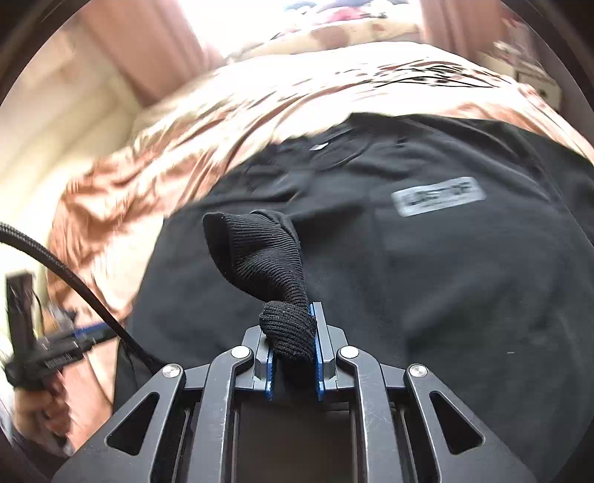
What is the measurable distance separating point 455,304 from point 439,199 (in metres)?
0.117

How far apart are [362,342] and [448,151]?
25.7 centimetres

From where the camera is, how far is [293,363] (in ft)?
0.289

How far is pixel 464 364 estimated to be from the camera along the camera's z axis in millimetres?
123

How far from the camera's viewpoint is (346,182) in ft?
0.871

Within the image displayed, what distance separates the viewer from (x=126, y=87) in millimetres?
838

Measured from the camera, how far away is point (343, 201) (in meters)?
0.243

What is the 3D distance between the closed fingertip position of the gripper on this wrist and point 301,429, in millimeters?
95

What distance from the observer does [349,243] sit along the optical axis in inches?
8.44

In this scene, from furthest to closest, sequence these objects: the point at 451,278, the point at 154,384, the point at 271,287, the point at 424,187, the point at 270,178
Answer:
1. the point at 270,178
2. the point at 424,187
3. the point at 451,278
4. the point at 271,287
5. the point at 154,384

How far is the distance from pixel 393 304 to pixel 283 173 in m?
0.224

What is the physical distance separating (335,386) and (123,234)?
0.605m

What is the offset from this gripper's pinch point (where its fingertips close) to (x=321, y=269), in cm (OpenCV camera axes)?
(2.3, -2.2, 7.9)

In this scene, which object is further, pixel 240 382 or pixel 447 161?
pixel 447 161

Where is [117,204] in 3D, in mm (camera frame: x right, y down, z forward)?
(-545, -149, 570)

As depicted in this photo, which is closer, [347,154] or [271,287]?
[271,287]

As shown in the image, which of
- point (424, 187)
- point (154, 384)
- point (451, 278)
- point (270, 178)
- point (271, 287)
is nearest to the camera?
point (154, 384)

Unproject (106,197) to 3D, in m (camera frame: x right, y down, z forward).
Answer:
(-0.633, -0.186, 0.600)

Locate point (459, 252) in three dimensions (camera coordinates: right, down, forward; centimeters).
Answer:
(14.5, 0.0, 17.4)

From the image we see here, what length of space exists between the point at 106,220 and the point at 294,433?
2.385 feet

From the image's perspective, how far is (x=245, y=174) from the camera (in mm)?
338

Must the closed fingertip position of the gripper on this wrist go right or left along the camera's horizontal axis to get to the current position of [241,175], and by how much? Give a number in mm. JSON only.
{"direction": "left", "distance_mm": 82}

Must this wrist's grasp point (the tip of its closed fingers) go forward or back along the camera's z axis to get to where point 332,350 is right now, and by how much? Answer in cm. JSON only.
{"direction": "back", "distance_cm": 4.5}

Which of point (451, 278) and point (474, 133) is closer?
point (451, 278)

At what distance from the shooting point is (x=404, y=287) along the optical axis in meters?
0.176

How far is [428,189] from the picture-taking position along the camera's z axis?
222mm

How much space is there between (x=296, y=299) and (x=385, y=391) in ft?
0.193
